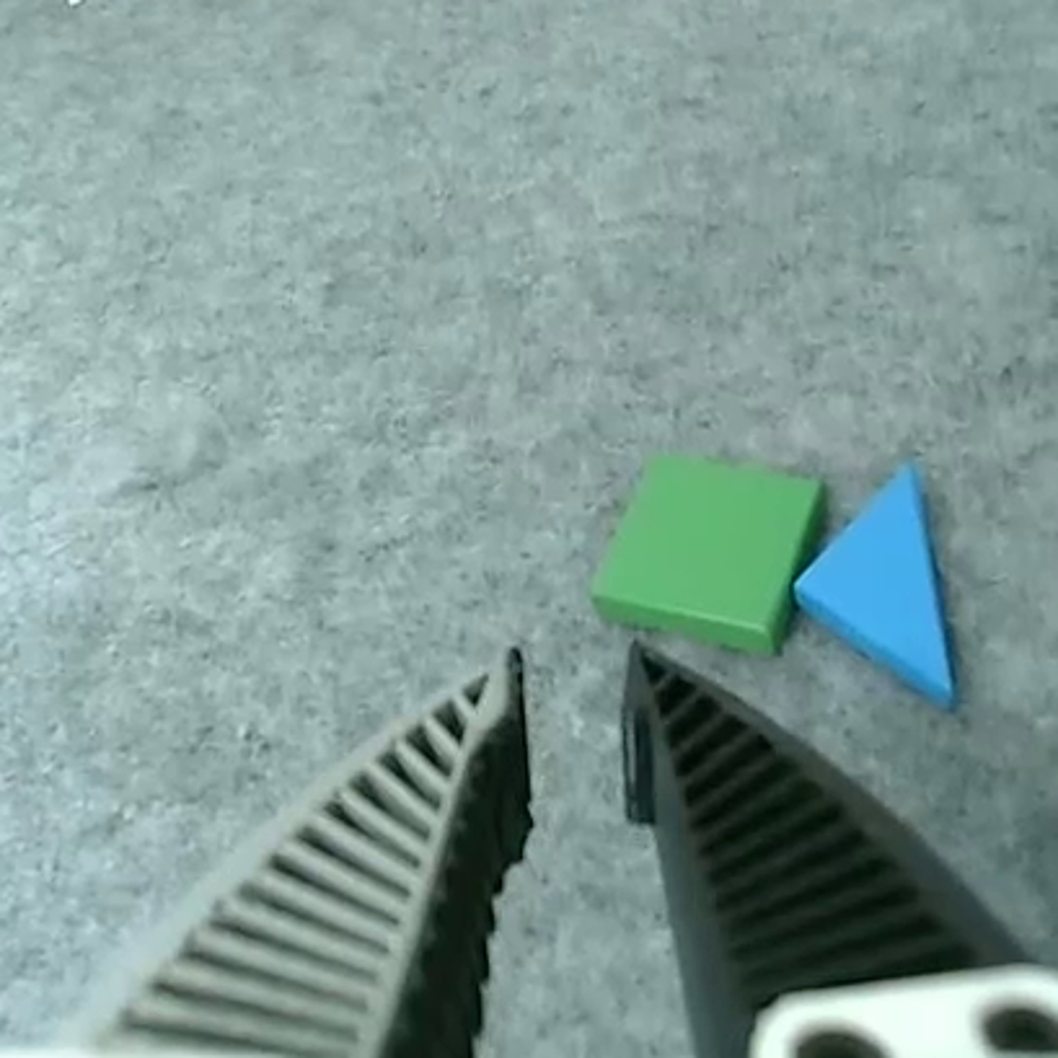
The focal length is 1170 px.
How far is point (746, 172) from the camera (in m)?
0.26
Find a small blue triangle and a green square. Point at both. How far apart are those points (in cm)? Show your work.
Small blue triangle: pixel (885, 585), depth ≈ 18.6 cm
Green square: pixel (707, 552), depth ≈ 19.3 cm
Gap across the image ≈ 2.8 cm
Depth gap = 19.3 − 18.6 = 0.7 cm
Straight-line distance = √(gap across the image² + depth gap²) = √(2.8² + 0.7²) = 2.9 cm
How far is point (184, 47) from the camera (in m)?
0.31
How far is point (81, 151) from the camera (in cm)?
29.2
